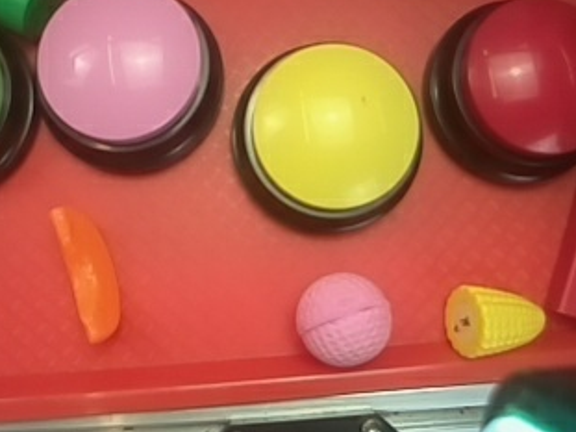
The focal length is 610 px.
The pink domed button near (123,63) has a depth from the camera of 26.1 cm.
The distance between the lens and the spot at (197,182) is 29.4 cm.
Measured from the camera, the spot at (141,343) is 28.4 cm away.
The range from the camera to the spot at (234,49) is 30.2 cm.
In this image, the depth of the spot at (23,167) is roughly 28.9 cm.
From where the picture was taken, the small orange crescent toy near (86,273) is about 27.1 cm away.
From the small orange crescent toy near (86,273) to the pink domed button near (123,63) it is 9.4 cm.
